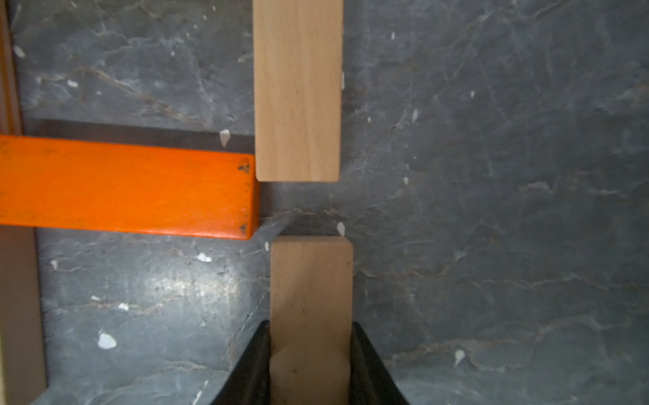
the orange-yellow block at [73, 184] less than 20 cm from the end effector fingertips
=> yes
